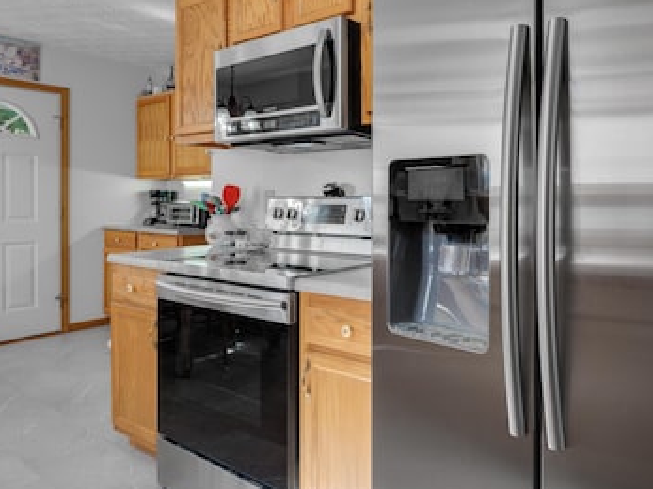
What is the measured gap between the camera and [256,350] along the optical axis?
1845mm

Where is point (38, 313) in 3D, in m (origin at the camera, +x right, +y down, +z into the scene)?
(-2.28, 0.54, 4.93)

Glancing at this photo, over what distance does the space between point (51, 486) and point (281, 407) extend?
4.11ft

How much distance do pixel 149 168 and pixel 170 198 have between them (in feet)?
1.15

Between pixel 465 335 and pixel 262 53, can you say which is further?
pixel 262 53

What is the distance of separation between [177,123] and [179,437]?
1.47 m

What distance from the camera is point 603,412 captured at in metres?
0.92

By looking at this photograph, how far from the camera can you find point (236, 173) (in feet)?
9.62

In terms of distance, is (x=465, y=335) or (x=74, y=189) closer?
(x=465, y=335)

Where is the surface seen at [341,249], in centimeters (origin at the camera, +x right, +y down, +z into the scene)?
(7, 2, 237)

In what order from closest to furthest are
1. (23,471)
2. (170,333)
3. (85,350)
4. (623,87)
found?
(623,87), (170,333), (23,471), (85,350)

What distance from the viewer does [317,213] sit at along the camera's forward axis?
2466 mm

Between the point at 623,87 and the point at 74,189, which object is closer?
the point at 623,87

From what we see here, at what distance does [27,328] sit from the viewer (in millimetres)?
4882

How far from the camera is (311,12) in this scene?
7.13 ft

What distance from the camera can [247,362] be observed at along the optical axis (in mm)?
1884

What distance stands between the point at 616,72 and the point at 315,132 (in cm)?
139

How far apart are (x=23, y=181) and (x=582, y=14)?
4.77 meters

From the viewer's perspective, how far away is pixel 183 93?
9.18 feet

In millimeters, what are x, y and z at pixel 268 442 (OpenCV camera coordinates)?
(-170, 612, 1831)

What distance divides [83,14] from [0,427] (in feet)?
8.41

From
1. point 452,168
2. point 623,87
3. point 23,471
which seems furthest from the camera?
point 23,471

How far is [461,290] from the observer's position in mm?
1235
